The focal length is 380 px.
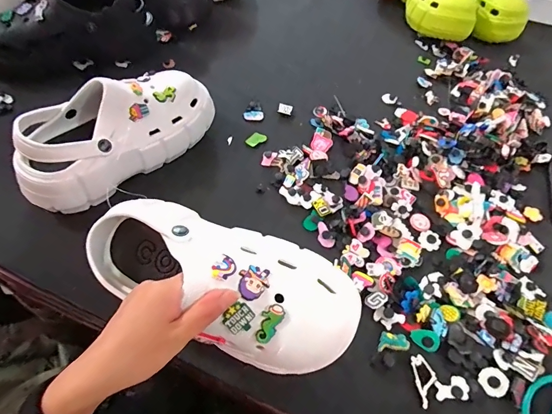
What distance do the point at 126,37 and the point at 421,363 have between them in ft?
2.11

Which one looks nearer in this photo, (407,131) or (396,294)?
(396,294)

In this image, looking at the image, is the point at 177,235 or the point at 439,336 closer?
the point at 177,235

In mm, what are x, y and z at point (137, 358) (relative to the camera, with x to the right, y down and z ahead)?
(-99, 107, 268)

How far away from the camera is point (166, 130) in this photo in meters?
0.49

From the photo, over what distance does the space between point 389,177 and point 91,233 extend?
397mm

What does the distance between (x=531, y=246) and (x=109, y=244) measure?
0.52 metres

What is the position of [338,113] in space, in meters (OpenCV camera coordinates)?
(0.102, -0.154, 0.622)

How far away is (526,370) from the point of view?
0.41m

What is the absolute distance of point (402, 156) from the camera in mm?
559

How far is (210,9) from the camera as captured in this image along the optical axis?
0.74 metres

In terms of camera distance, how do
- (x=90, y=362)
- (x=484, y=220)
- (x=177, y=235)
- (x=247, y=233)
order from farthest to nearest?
(x=484, y=220)
(x=247, y=233)
(x=177, y=235)
(x=90, y=362)

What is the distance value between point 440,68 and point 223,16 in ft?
1.44

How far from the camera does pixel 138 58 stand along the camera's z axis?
2.202ft

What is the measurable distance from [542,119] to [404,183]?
326 millimetres

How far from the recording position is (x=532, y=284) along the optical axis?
18.68 inches

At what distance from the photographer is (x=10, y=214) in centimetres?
75.5

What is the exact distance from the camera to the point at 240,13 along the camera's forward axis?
30.49 inches

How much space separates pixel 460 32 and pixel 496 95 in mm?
169

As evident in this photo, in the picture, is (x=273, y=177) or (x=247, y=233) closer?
(x=247, y=233)

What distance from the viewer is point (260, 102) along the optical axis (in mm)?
616

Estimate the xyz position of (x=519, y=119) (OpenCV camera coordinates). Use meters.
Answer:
(0.391, -0.142, 0.621)

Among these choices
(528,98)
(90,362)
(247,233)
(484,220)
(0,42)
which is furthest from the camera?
(528,98)
